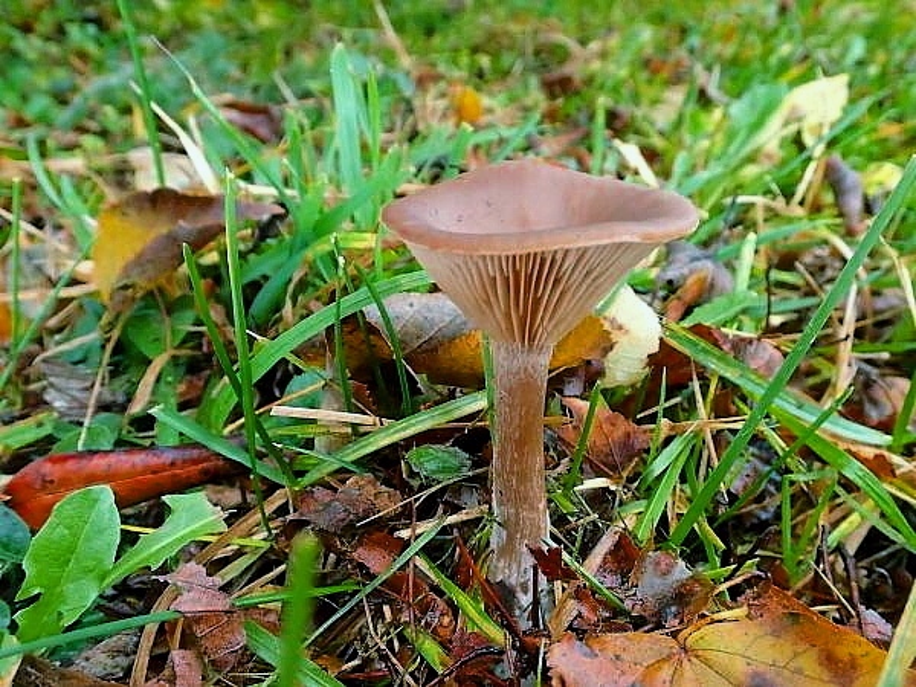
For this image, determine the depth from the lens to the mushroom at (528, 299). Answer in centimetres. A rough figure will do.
19 centimetres, roughly.

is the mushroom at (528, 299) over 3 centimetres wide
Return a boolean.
true

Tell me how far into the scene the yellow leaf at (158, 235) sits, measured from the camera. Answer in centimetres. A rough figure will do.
It's 25 centimetres away.

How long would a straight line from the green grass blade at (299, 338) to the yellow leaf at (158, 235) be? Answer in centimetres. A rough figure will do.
Straight line: 5 centimetres.

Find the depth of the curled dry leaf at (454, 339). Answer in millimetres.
The camera is 223 millimetres from the curled dry leaf at (454, 339).

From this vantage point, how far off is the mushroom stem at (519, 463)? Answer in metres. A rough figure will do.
Looks like 0.20 metres.

